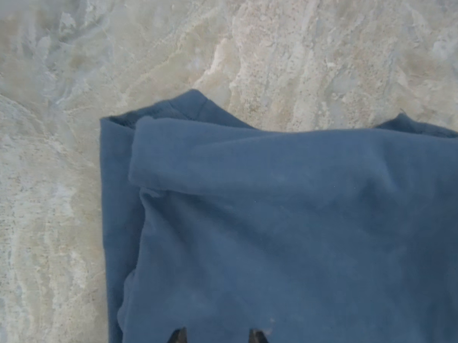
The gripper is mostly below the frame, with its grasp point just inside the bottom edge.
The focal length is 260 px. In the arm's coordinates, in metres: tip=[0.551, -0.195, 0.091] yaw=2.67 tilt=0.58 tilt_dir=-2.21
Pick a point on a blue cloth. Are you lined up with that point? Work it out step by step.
Blue cloth: at (365, 241)
Going straight down, the gripper lands at: (209, 293)
Gap right in the picture ≈ 0.103 m
Gap up in the picture ≈ 0.028 m
Picture right, in the arm's axes = (cos(yaw), sin(yaw)) = (cos(2.67), sin(2.67)) = (-0.891, 0.454)
Picture up, in the arm's axes = (-sin(yaw), cos(yaw)) = (-0.454, -0.891)
Move = gap right · picture right + gap up · picture up = 0.103 · (-0.891, 0.454) + 0.028 · (-0.454, -0.891) = (-0.104, 0.022) m
Goal = tip + move = (0.551, -0.195) + (-0.104, 0.022) = (0.447, -0.173) m
Distance to move = √((-0.104)² + 0.022²) = 0.106 m
Lined up (within 0.02 m)? 0.106 ≥ 0.02, so no
